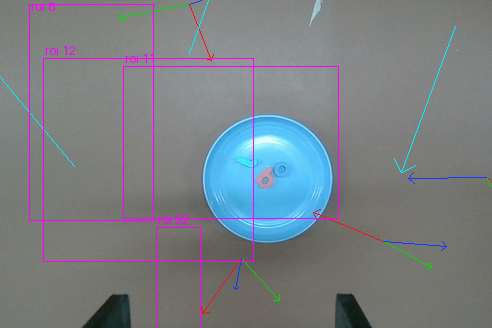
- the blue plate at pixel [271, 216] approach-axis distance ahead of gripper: 39.1 centimeters
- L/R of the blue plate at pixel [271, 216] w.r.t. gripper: right
